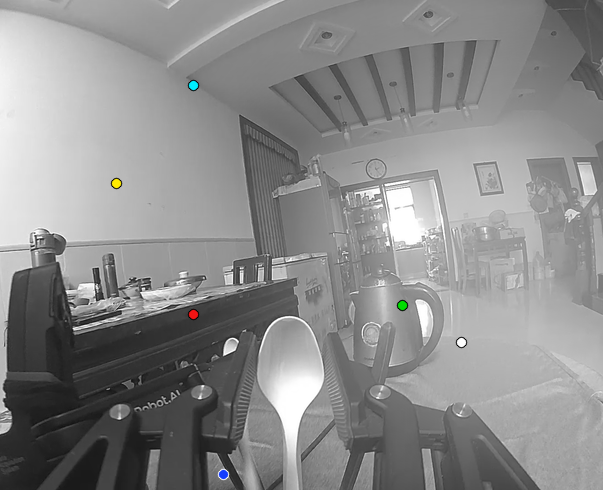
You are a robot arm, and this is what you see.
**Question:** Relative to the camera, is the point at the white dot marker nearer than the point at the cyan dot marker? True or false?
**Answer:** True

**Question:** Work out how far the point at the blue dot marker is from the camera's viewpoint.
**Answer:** 0.26 meters

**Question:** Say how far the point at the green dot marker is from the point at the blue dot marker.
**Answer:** 0.46 meters

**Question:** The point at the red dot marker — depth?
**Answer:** 0.62 meters

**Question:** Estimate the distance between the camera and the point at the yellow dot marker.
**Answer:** 1.42 meters

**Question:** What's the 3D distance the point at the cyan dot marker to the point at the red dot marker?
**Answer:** 2.49 meters

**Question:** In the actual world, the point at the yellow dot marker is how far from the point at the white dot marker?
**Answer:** 1.89 meters

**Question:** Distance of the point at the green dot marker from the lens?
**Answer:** 0.54 meters

